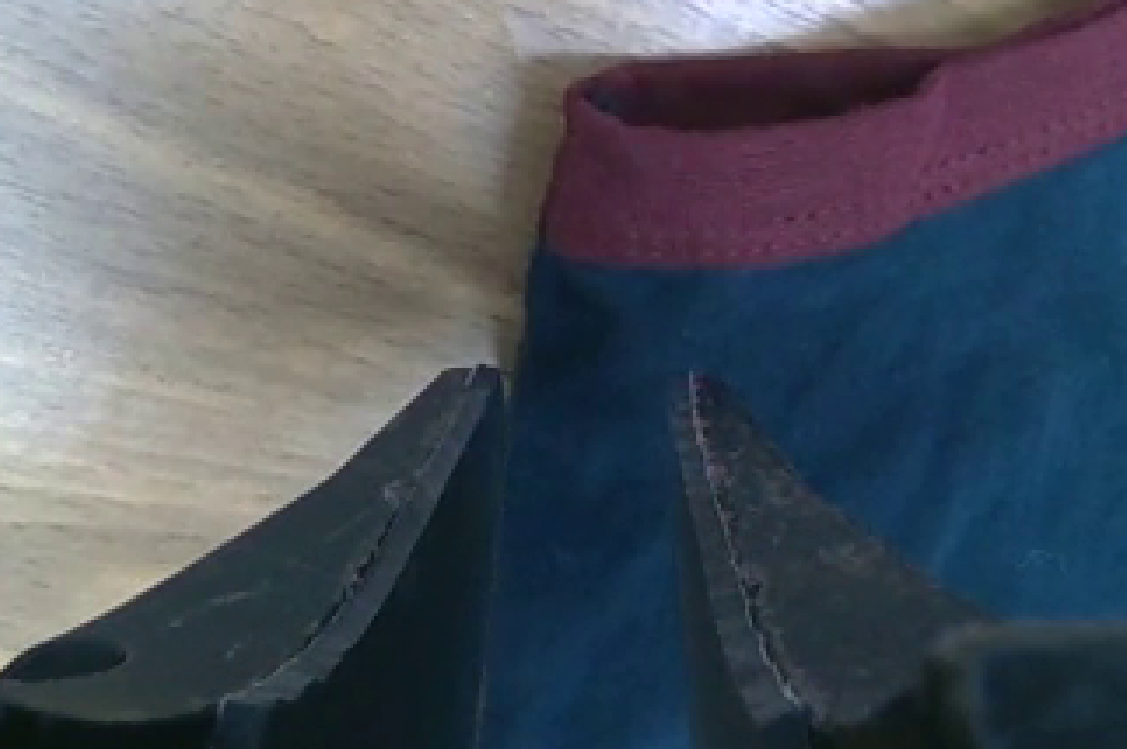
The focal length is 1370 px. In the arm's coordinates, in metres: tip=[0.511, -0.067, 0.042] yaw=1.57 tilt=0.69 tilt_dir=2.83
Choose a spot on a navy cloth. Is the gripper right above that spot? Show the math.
Navy cloth: pixel (1083, 337)
Going straight down, the gripper lands at: (556, 352)
Gap right in the image ≈ 0.070 m
Gap up in the image ≈ -0.004 m
Image right, in the arm's axes = (cos(yaw), sin(yaw)) = (cos(1.57), sin(1.57)) = (0.001, 1.000)
Image up, in the arm's axes = (-sin(yaw), cos(yaw)) = (-1.000, 0.001)
Move = gap right × image right + gap up × image up = 0.070 × (0.001, 1.000) + (-0.004) × (-1.000, 0.001) = (0.004, 0.070) m
New position = tip + move = (0.511, -0.067) + (0.004, 0.070) = (0.515, 0.003) m
Length of the move = √(0.004² + 0.070²) = 0.070 m
Lined up (within 0.02 m)? 0.070 ≥ 0.02, so no
